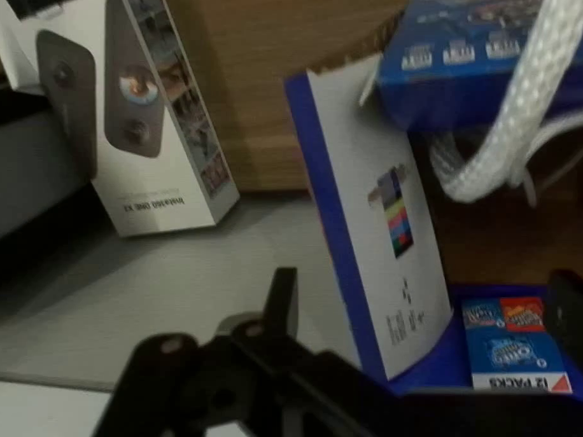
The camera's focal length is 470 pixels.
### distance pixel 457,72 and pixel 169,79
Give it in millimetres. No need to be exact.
Around 304 mm.

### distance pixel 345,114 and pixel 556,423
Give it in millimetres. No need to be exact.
Around 130 mm.

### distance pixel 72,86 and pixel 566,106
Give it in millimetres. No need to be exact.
Around 381 mm.

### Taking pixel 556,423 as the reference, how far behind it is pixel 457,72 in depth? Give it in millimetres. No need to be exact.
Just about 63 mm.

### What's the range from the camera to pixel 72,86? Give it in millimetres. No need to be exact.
Estimated at 407 mm.

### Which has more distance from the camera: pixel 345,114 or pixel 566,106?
Probably pixel 345,114.

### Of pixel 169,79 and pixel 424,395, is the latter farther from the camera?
No

